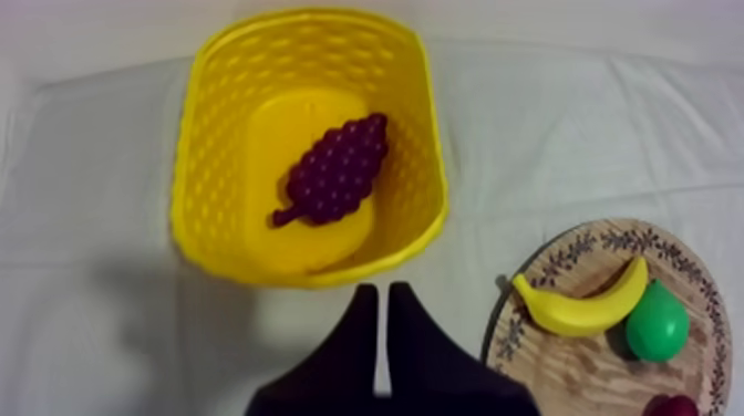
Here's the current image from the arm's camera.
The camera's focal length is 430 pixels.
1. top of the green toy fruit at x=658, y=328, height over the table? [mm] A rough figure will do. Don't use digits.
sixty-five millimetres
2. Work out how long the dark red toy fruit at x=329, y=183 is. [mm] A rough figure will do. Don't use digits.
one hundred twenty-three millimetres
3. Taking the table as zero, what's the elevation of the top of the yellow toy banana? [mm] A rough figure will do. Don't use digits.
forty-one millimetres
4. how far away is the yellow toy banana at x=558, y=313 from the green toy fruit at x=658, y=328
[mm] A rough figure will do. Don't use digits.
one hundred five millimetres
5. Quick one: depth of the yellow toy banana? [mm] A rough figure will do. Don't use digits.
three hundred forty millimetres
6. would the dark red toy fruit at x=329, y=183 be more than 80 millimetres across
no
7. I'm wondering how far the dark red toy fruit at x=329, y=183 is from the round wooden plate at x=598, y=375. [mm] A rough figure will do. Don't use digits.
three hundred twenty millimetres
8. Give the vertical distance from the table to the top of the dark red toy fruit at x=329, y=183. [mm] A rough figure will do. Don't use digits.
forty-six millimetres
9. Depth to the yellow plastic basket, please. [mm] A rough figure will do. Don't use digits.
four hundred thirteen millimetres
